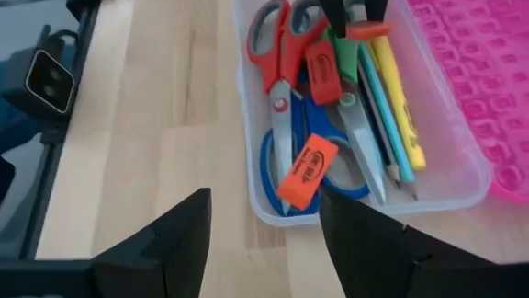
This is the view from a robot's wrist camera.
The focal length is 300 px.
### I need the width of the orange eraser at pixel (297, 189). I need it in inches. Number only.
0.8

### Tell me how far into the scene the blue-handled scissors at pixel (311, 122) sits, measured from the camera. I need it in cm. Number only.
21.3

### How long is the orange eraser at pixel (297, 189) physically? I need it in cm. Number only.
4.9

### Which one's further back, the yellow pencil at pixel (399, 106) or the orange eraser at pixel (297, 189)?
yellow pencil

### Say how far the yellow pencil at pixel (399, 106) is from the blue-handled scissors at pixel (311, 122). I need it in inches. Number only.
2.5

